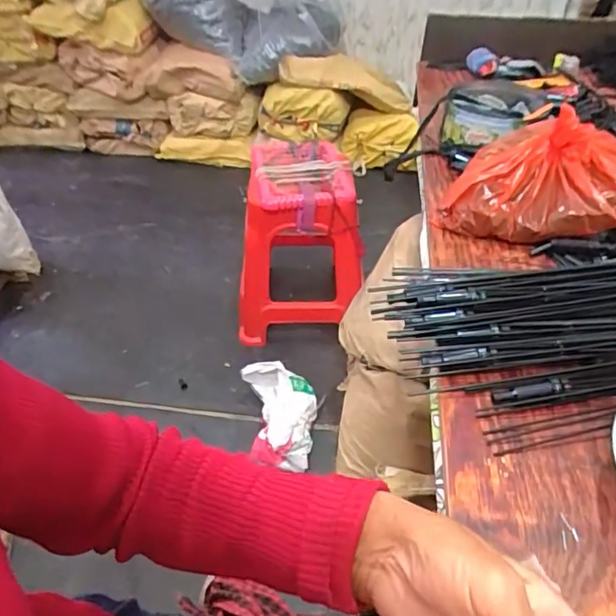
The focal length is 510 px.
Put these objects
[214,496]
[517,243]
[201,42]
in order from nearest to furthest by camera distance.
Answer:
[214,496]
[517,243]
[201,42]

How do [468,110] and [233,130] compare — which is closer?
[468,110]

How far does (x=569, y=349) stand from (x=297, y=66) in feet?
6.68

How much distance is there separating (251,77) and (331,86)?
39.8 cm

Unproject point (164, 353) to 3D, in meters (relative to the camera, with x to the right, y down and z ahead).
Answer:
(-0.460, 0.147, 1.647)

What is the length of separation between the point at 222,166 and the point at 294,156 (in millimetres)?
1078

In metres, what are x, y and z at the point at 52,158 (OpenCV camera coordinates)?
(-1.195, -0.701, 2.406)

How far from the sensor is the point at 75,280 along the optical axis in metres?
1.86

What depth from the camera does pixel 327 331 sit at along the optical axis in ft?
5.30

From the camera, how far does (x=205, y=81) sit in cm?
226.6

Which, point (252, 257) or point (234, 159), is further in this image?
point (234, 159)

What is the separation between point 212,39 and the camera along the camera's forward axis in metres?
2.34

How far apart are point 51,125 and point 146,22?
2.369 ft

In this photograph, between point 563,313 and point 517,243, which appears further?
point 517,243

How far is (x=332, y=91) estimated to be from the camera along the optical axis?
226.3cm

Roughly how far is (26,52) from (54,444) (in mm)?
2518

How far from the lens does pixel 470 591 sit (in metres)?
0.23

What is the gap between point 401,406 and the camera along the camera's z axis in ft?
3.40

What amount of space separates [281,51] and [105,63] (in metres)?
0.78

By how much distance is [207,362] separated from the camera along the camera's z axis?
1585 mm

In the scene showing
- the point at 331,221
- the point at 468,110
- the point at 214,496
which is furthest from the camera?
the point at 331,221

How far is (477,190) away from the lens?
0.74 m

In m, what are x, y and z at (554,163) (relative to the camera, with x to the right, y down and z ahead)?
(0.342, -0.200, 0.712)
